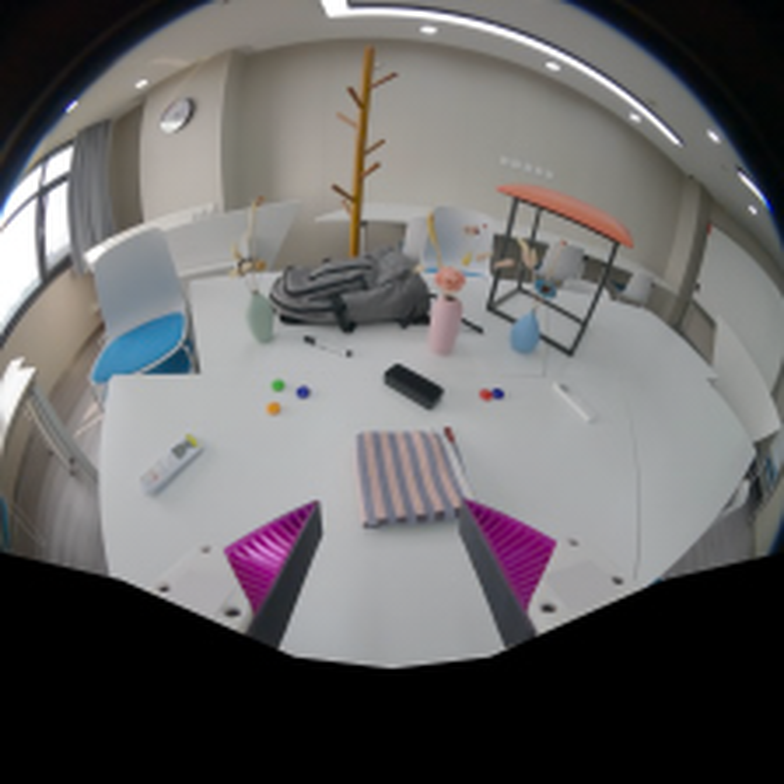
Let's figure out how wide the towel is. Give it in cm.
17.8 centimeters
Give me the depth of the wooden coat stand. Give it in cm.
93.3 centimeters
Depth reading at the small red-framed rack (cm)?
62.8 centimeters
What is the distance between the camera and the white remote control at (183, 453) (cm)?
47.7 centimeters
